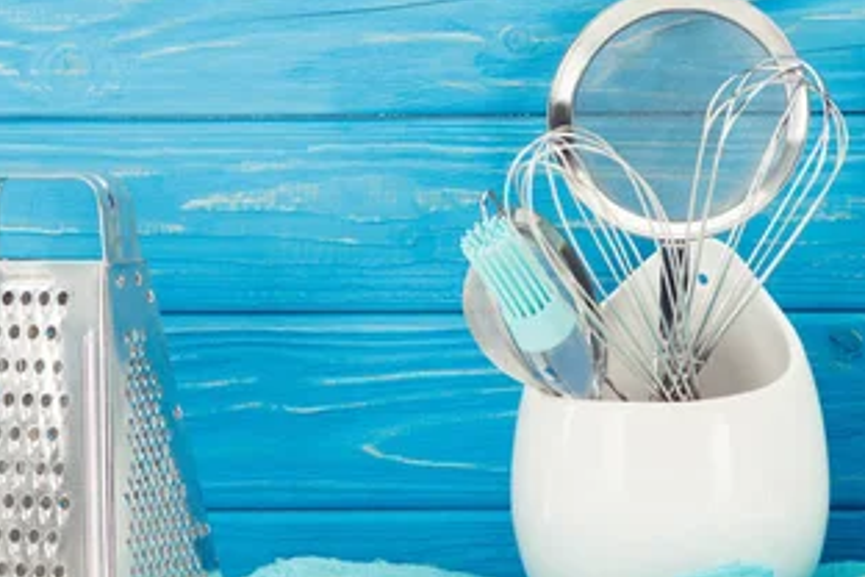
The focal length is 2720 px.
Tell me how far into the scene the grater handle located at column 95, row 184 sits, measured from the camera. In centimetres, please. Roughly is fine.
127
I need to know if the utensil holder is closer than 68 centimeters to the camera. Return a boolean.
false
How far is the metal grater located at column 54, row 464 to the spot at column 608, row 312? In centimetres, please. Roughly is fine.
27
